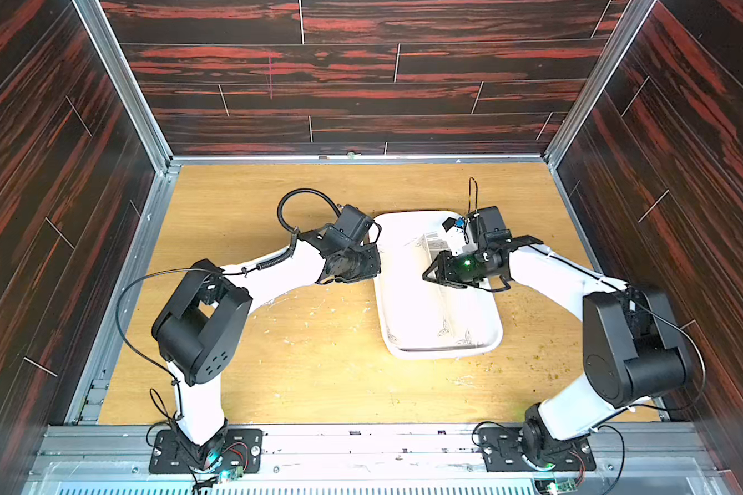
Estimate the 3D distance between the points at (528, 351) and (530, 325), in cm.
6.1
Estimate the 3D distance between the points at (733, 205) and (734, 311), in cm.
18.0
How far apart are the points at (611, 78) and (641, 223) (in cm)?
36.9
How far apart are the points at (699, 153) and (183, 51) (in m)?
1.10
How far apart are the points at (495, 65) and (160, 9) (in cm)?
79.1
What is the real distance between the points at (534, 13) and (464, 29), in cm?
15.3
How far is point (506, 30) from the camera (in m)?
0.93
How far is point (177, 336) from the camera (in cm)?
49.6
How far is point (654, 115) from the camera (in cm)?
85.5
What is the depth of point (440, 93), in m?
1.07
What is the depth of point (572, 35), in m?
0.95
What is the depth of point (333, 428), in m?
0.78
